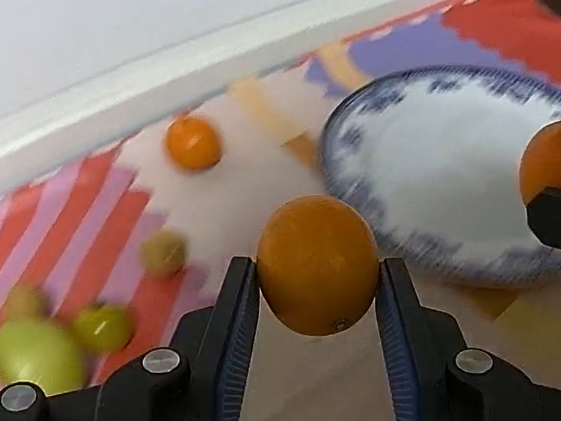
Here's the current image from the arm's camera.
When painting this scene from back to front, would the small orange located at (192, 142) be painted after the smooth orange located at (318, 266)?
Answer: No
After exchanging the positions of the small orange located at (192, 142) and the smooth orange located at (318, 266), would the camera see the smooth orange located at (318, 266) as the nearer of the two?
Answer: No
From this camera angle, which side of the smooth orange located at (318, 266) should you avoid searching to find the small orange located at (192, 142): right or left?
Answer: Right
To push the small orange located at (192, 142) closer to the smooth orange located at (318, 266), which way in the camera image should the gripper shove it, left or right?
Answer: Right
